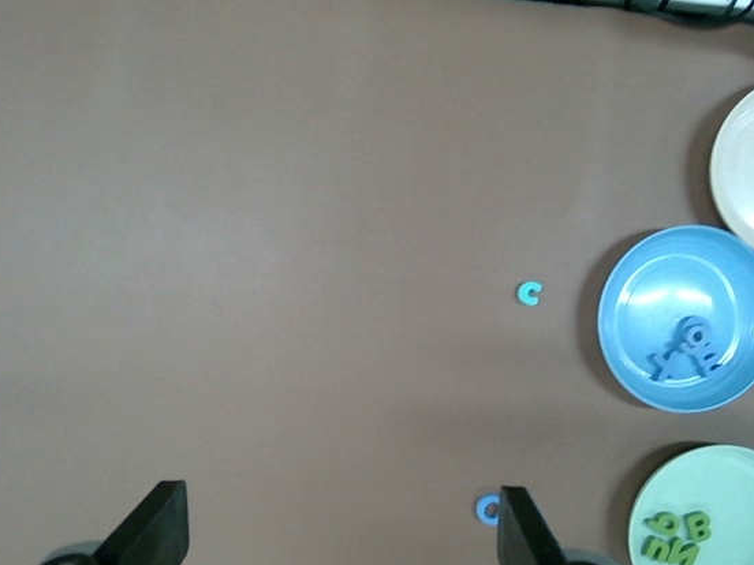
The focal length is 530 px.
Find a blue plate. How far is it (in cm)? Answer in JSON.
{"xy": [690, 313], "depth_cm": 57.6}
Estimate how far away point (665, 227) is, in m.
0.578
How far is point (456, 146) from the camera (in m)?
0.566
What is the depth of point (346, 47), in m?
0.559
